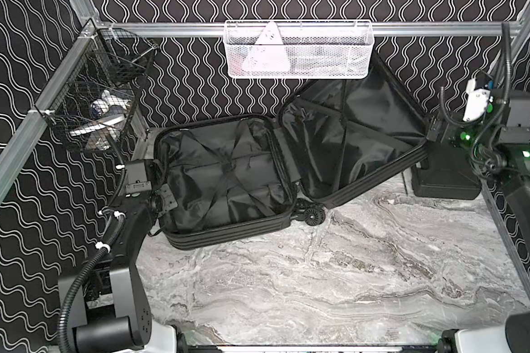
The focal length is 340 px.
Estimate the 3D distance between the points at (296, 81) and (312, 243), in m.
0.53
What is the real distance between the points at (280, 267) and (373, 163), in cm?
38.6
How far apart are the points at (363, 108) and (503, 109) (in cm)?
50.3
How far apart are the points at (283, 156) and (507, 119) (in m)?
0.60
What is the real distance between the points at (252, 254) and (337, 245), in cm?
23.6
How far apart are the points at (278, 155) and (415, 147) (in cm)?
40.9
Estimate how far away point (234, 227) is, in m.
0.87
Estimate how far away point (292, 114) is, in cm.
113.2
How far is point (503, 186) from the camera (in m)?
0.52
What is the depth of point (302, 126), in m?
1.14
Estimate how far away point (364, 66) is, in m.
0.92
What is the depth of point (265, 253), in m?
0.93
